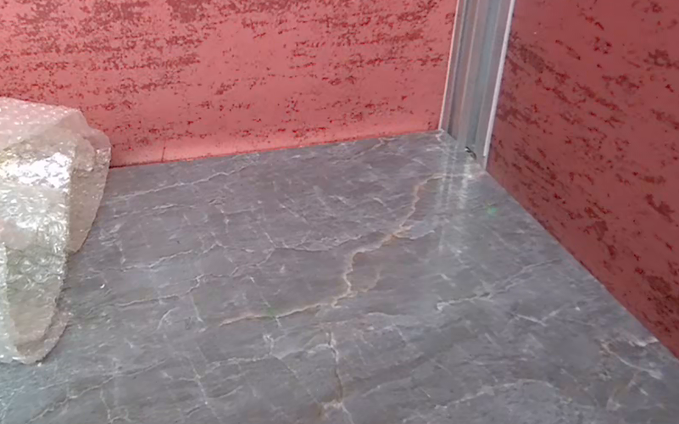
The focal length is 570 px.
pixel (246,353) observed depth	303 mm
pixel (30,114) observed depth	329 mm
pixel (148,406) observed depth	270 mm
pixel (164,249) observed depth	366 mm
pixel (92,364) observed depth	286 mm
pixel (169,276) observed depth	346 mm
